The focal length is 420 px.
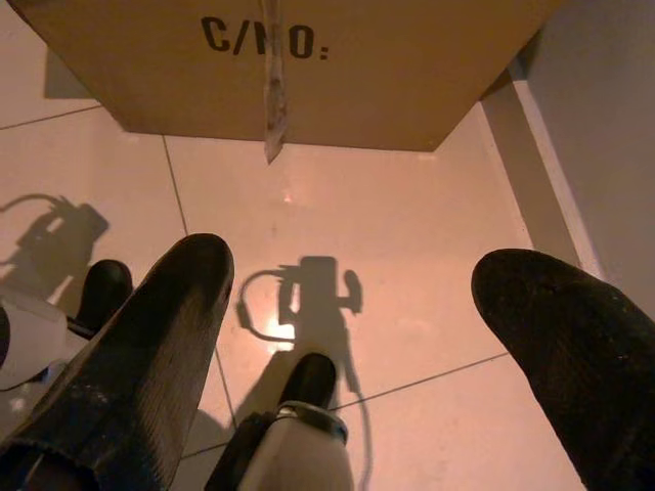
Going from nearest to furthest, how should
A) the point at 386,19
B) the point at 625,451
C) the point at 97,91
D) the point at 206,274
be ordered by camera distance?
the point at 625,451 → the point at 206,274 → the point at 386,19 → the point at 97,91

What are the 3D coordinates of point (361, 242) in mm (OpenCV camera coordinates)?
(52, -1, 651)

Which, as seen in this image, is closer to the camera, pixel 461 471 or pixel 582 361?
pixel 582 361

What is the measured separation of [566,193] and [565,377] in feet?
2.008

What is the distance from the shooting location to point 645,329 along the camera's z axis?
0.063 metres

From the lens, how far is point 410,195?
66.8cm

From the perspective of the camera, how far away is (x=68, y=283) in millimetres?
607

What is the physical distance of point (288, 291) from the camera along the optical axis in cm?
63.2

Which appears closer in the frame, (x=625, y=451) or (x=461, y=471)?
(x=625, y=451)

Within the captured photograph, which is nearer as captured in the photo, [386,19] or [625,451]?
[625,451]

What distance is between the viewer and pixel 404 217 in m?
0.662

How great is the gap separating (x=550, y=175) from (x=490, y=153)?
11.7 centimetres

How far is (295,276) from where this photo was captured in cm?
63.6

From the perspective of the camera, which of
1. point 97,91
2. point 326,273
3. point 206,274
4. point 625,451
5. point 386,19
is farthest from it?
point 326,273

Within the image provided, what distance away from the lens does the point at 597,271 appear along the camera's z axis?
56.8 cm

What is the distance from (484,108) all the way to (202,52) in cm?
48.8

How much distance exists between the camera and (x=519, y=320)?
0.272 ft

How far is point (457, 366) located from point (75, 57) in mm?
642

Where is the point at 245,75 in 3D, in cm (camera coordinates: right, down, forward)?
(-9.4, -18.9, 45.7)

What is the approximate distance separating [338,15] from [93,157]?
1.534 ft

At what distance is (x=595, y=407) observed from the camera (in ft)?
0.213

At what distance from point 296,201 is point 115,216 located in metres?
0.279

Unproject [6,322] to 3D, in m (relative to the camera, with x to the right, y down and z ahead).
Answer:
(-0.260, 0.063, 0.328)
